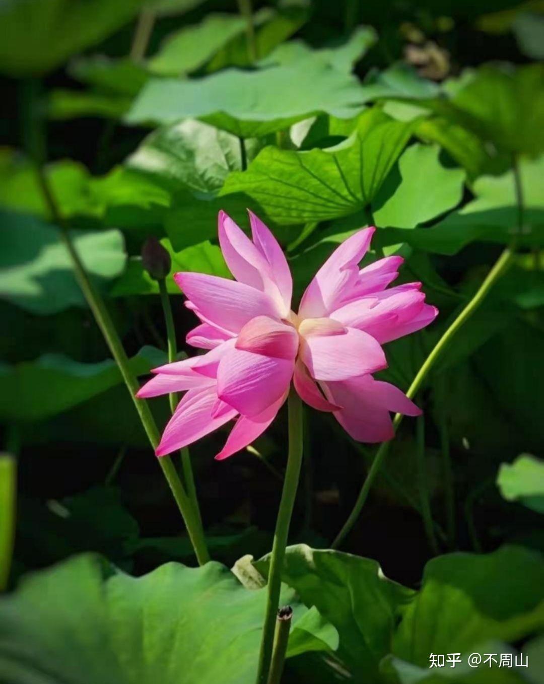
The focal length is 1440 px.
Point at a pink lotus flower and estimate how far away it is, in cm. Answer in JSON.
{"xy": [289, 343], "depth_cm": 98.7}
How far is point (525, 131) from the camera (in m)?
0.96
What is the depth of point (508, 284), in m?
1.40
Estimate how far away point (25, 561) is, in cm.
134.3
